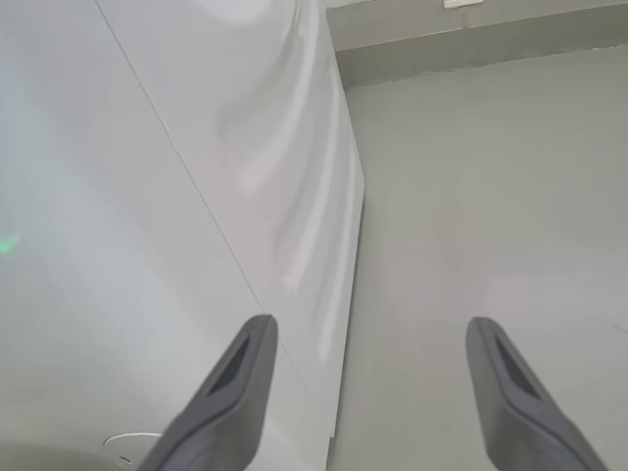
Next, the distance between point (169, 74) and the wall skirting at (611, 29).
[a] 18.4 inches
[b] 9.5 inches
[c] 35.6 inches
[c]
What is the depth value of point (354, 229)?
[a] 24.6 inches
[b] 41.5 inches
[a]
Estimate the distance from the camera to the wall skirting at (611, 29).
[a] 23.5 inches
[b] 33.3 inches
[b]
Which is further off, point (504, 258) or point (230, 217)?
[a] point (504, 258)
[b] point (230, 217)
[a]
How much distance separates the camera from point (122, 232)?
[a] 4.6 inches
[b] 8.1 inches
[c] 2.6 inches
[b]
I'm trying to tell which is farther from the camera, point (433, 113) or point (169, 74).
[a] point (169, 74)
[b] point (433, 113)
[b]
